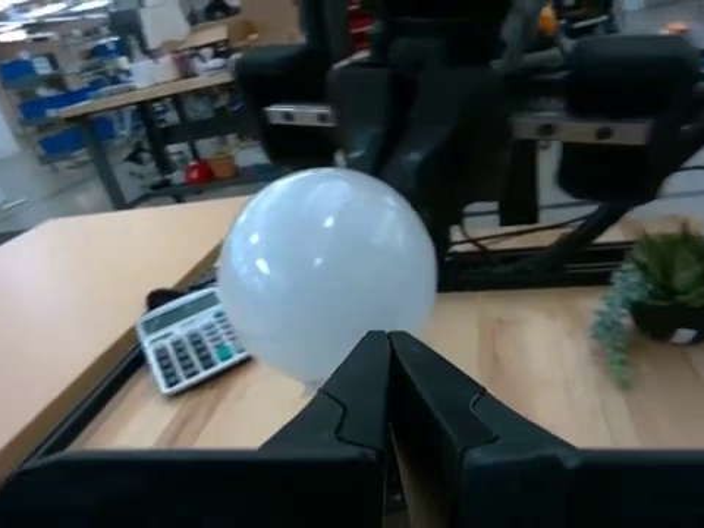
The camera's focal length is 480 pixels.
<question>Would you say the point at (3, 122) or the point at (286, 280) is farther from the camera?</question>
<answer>The point at (3, 122), by depth.</answer>
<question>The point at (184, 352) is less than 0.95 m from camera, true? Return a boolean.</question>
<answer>true</answer>
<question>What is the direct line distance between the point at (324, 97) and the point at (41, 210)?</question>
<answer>Straight line: 5.30 m.</answer>
